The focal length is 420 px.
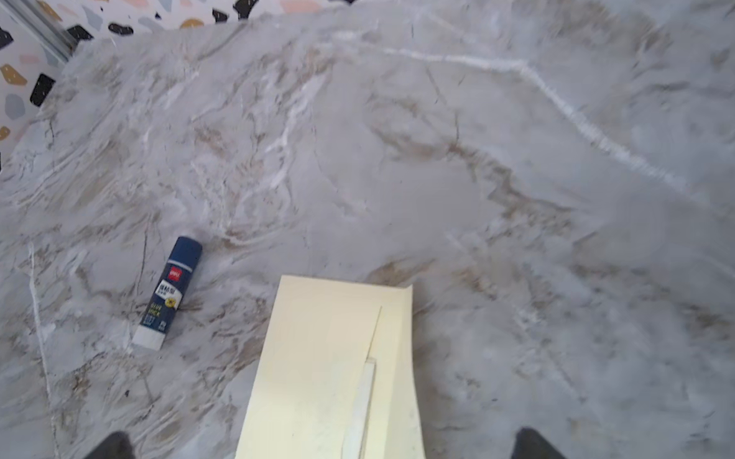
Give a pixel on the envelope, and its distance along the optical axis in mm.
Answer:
(317, 426), 306 mm

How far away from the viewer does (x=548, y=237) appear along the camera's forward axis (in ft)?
1.074

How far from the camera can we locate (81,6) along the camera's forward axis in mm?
612

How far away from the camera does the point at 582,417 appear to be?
0.276 m

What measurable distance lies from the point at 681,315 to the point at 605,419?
0.079 meters

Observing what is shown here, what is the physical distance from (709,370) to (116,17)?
2.623 ft

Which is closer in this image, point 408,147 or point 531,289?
point 531,289

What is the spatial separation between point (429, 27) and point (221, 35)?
0.954 feet

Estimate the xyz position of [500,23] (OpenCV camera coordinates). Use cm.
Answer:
(13.0, -19.5, 43.1)

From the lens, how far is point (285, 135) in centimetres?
44.0

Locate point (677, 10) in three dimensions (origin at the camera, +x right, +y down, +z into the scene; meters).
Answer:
(0.263, -0.177, 0.385)

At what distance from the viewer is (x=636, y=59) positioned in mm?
374

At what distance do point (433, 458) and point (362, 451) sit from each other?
0.047 metres

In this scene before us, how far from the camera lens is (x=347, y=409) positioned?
0.307 metres

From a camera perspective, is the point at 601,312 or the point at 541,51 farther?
the point at 541,51

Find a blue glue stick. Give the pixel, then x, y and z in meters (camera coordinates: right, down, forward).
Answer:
(170, 294), at (-0.180, 0.054, 0.365)

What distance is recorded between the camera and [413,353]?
12.37 inches

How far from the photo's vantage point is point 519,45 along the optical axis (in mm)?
413

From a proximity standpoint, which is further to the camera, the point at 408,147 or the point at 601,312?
the point at 408,147
